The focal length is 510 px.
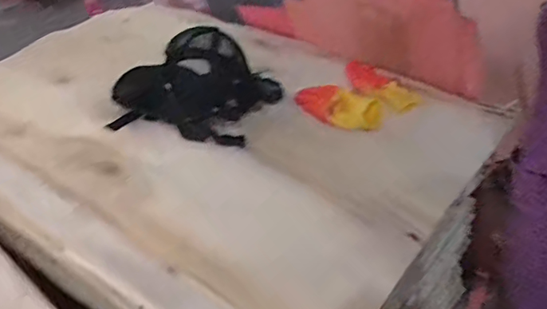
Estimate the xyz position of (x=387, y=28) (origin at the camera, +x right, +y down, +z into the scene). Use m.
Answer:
(0.287, -0.316, 1.286)

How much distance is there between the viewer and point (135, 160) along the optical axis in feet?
3.432

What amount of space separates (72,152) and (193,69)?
30.6cm

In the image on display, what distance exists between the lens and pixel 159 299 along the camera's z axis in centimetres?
85.2

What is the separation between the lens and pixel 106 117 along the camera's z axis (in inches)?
44.82

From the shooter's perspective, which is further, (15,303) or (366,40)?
(366,40)

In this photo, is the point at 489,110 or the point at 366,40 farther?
the point at 366,40

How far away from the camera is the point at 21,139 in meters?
1.124

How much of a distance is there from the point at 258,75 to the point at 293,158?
0.253 meters

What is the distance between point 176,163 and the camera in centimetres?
103.6

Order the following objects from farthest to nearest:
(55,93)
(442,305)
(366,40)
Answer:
(442,305)
(366,40)
(55,93)

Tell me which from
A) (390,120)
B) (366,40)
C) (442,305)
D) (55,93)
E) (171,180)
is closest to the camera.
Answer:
(171,180)

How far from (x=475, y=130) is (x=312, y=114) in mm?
414

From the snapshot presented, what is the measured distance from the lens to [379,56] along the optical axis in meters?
1.457

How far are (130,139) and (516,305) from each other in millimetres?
908

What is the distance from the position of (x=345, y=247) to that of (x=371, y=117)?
325 mm

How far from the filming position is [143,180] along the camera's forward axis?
1001 mm

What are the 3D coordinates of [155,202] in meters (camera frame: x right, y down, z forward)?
(-0.215, 0.088, 0.952)

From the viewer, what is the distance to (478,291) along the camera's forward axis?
70.76 inches

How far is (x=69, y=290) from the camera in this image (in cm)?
127.4

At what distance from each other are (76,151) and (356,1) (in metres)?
0.733

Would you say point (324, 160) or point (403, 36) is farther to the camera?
point (403, 36)

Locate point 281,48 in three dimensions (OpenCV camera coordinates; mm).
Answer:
(20, -272, 1325)
